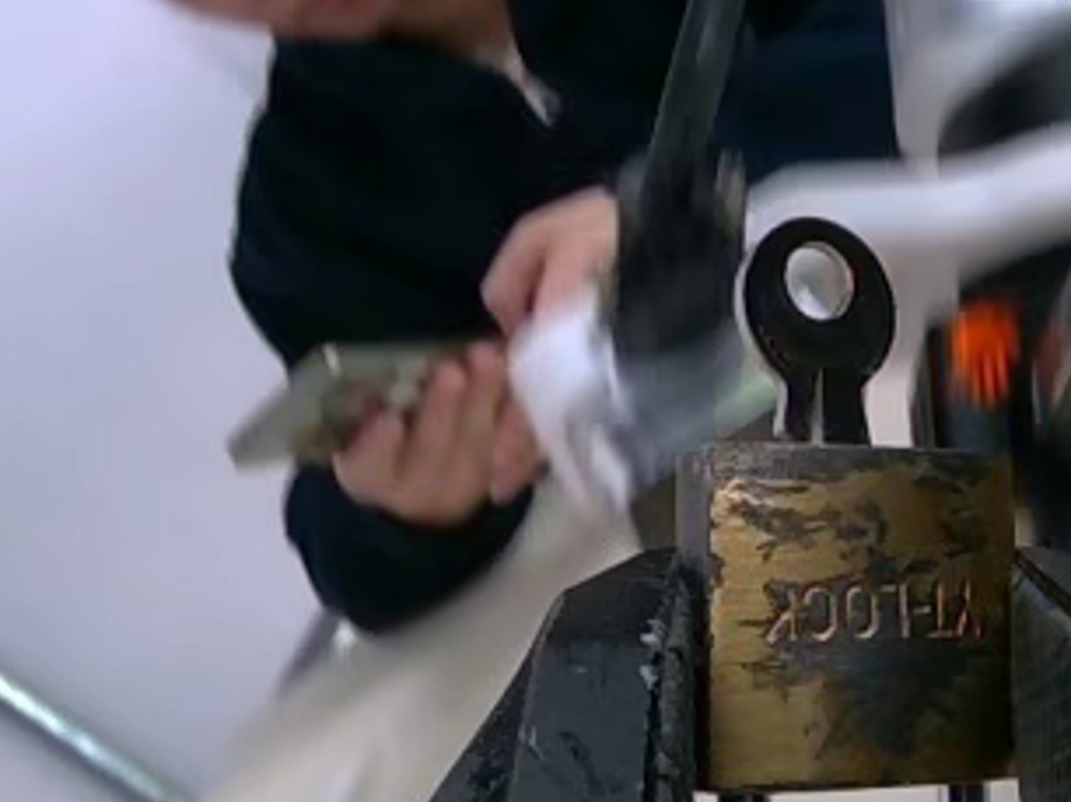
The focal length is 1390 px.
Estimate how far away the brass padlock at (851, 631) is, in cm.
9.8
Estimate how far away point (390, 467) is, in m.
0.667
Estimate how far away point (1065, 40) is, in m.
0.193
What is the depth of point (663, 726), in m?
0.076
